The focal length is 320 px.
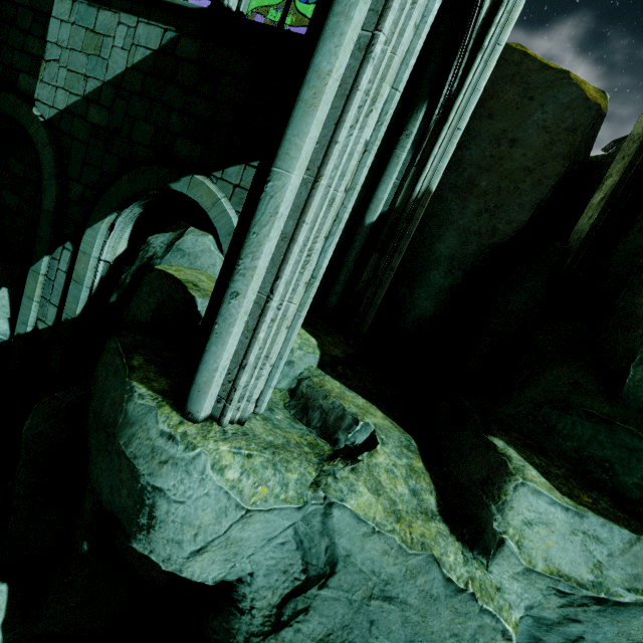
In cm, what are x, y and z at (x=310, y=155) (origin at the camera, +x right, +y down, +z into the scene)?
(-7, -115, 222)

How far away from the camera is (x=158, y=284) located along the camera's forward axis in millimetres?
4164

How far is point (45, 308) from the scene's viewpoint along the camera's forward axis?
739cm

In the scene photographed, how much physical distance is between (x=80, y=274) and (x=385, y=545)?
7.66 metres

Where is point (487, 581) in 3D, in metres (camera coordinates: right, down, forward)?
(1.20, 1.88, 2.32)

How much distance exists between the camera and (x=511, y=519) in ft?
8.17

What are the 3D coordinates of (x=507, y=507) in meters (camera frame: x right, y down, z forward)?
(1.47, 1.47, 2.54)

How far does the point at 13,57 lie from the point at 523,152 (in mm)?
10489

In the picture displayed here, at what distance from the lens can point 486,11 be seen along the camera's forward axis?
4.29 metres

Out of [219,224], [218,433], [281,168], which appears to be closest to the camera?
[281,168]

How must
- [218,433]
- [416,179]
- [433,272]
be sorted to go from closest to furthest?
1. [218,433]
2. [416,179]
3. [433,272]

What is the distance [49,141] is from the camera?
681 centimetres

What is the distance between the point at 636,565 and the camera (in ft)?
7.48

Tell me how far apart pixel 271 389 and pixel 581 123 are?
19.6 feet

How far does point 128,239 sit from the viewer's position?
6.95 metres

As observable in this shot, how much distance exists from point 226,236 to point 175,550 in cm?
470

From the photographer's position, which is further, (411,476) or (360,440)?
(360,440)

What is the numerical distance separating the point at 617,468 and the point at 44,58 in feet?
37.6

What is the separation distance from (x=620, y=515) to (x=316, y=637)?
2.58m

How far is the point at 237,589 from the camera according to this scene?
8.80 feet

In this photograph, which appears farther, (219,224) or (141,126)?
(141,126)

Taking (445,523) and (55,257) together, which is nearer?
(445,523)

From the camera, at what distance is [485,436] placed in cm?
321
